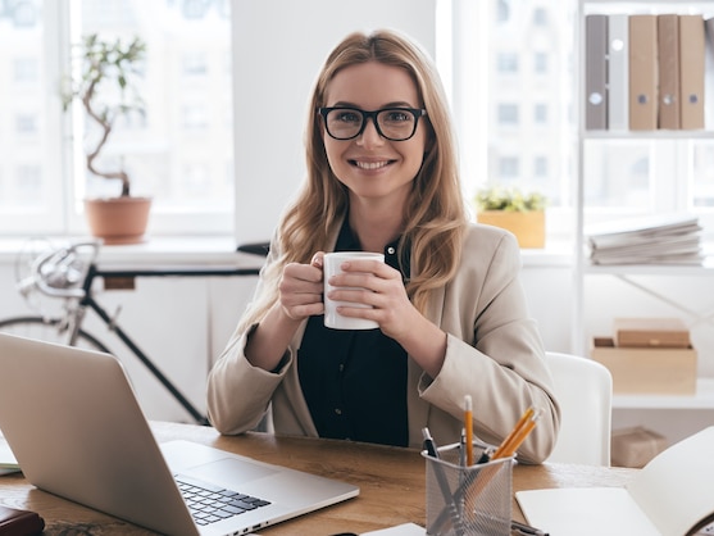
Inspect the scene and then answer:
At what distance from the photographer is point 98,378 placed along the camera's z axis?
1107 millimetres

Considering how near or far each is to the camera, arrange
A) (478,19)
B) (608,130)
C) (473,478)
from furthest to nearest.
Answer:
(478,19) > (608,130) > (473,478)

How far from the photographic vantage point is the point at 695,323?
10.6 feet

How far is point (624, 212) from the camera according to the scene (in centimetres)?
346

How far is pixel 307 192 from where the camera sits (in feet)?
6.18

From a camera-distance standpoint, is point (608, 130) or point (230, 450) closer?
point (230, 450)

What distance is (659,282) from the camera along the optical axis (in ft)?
10.7

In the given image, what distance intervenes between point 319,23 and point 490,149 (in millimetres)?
743

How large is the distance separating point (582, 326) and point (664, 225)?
38cm

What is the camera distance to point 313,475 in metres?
1.40

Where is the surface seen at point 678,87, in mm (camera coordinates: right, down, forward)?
(882, -494, 2806)

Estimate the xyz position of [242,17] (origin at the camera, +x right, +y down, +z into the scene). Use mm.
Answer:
(-361, -793, 3243)

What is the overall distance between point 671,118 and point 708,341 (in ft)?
2.67

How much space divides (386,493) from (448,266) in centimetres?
48

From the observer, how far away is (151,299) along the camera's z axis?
3.50 m

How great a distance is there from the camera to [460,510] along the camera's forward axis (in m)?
1.09

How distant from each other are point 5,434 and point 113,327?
196 cm

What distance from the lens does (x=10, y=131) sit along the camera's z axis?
381 centimetres

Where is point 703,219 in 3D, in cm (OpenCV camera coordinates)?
(115, -16, 339)

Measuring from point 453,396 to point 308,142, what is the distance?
0.59 meters

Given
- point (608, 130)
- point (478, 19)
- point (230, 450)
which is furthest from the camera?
point (478, 19)

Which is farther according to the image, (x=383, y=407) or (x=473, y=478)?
(x=383, y=407)

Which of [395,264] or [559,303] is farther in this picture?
[559,303]
